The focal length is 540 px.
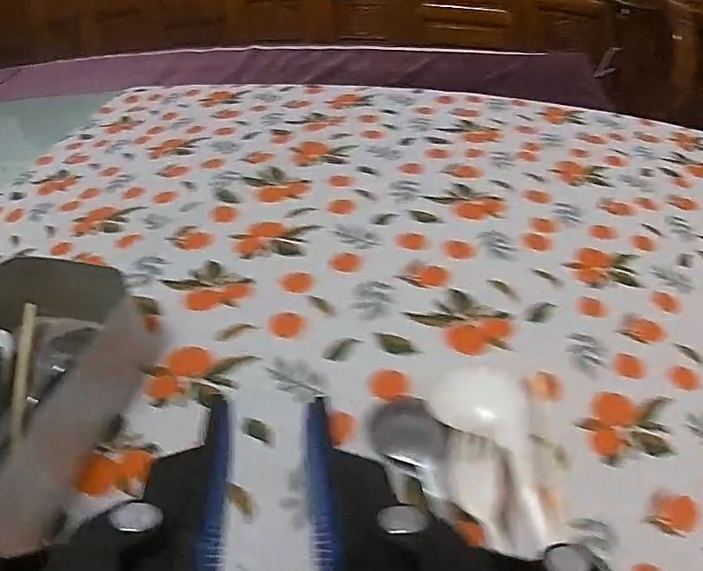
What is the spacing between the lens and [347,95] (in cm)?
62.7

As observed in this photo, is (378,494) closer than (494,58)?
Yes

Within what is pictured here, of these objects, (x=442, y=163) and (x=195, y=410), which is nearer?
(x=195, y=410)

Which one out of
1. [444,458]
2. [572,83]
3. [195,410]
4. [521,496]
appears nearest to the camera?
[521,496]

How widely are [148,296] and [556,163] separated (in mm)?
385

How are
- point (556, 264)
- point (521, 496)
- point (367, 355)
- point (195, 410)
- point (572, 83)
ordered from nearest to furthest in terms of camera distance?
point (521, 496) → point (195, 410) → point (367, 355) → point (556, 264) → point (572, 83)

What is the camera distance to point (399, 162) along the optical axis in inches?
19.24

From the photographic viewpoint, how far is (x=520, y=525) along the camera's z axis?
0.226 m

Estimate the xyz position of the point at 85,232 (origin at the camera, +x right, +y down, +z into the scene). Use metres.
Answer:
(-0.228, -0.046, 0.424)

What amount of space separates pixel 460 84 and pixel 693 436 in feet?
2.735

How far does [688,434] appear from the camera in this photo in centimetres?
25.5

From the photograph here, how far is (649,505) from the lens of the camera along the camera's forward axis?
0.227 metres

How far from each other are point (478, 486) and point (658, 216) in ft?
1.044

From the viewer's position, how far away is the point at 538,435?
10.45 inches

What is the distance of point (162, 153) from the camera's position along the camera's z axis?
53.2cm

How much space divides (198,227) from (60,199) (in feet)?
0.581

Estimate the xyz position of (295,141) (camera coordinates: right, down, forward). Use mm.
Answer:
(-54, -145, 529)

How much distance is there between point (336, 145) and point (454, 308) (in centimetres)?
24.8

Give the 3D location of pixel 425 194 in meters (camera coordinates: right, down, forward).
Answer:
(0.063, -0.075, 0.445)

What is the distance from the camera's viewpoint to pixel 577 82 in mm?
962

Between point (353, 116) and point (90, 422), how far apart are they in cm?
43.9

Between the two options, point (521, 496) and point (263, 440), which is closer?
point (521, 496)

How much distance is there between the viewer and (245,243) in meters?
0.399
